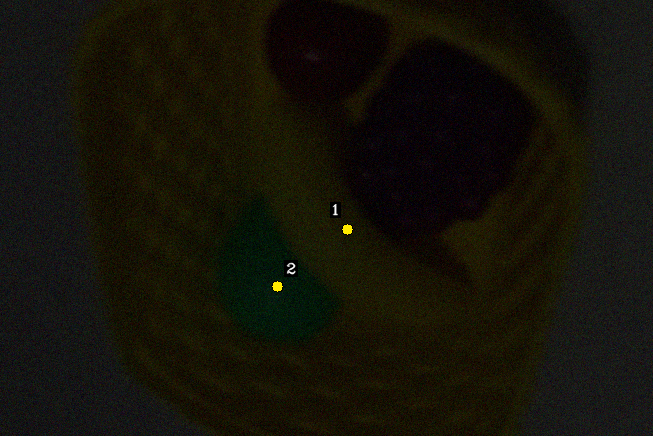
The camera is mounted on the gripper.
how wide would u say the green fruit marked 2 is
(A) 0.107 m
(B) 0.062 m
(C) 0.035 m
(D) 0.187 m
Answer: (B) 0.062 m
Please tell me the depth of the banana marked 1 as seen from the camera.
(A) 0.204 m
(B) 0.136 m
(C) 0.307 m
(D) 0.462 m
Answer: (C) 0.307 m
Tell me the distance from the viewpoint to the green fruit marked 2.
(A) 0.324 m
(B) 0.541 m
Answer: (A) 0.324 m
